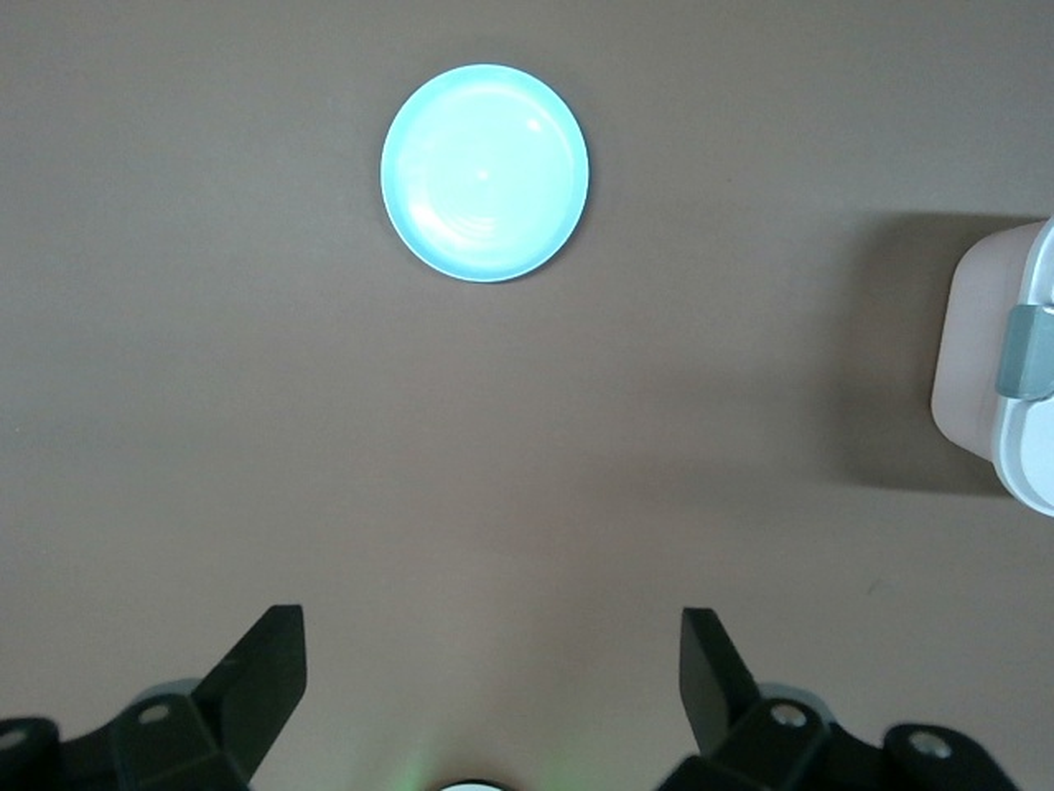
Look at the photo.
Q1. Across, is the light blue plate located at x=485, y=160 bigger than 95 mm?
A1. Yes

